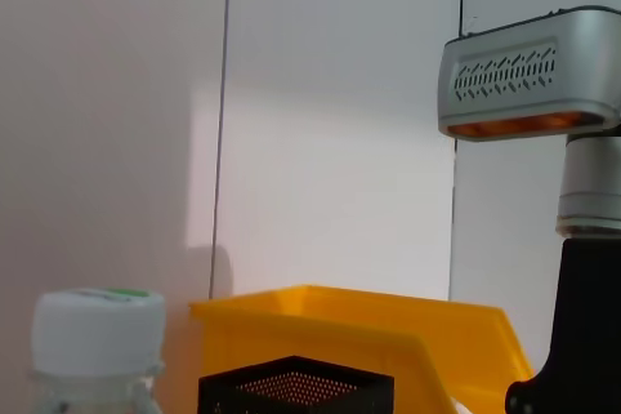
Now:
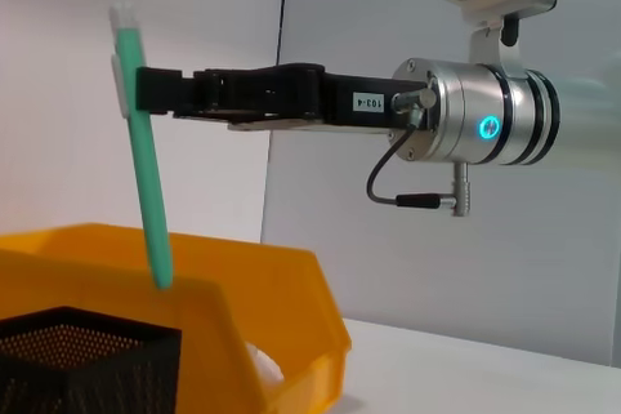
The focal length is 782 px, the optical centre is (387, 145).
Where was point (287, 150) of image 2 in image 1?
[474, 211]
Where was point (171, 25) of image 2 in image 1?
[366, 104]
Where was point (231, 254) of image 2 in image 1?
[428, 311]
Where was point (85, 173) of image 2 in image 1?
[300, 240]
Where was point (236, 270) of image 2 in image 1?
[433, 325]
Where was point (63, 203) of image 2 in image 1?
[283, 266]
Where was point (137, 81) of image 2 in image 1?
moved
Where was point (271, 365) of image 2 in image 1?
out of view
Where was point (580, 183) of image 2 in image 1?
out of view
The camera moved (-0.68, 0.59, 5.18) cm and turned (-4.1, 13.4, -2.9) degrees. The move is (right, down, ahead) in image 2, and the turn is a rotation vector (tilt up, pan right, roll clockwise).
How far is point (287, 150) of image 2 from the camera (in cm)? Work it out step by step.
Match in image 1: (474, 211)
Lens distortion: small
Without the rotation = (474, 211) rotated by (4.1, -13.4, 2.9) degrees = (288, 154)
Parallax in y = 154 - 150 = 4 px, too small to triangulate
Depth ≈ 92.8 cm
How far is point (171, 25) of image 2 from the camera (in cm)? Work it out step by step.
Match in image 1: (366, 104)
Lens distortion: small
Without the rotation = (366, 104) rotated by (4.1, -13.4, 2.9) degrees = (181, 39)
Parallax in y = 39 - 25 = 14 px
Pixels from centre = 39 - 145 = -106 px
Depth = (focal length * move down - pixels from centre * move ahead) / parallax = (782 * 0.59 - (-106) * 5.18) / 14 = (461.38 - (-549.08)) / 14 = 1010.46 / 14 = 72.2 cm
